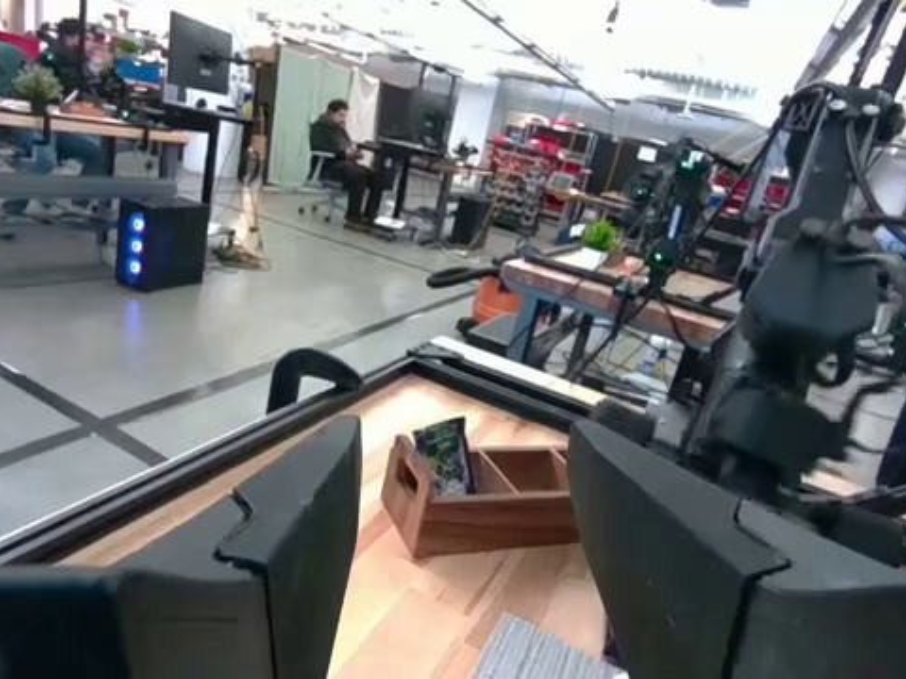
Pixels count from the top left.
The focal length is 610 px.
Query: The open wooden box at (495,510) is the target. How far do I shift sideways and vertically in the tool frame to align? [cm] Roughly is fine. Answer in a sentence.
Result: To line the gripper up with the open wooden box at (495,510) in its own frame, it should move 5 cm to the right and 23 cm down.
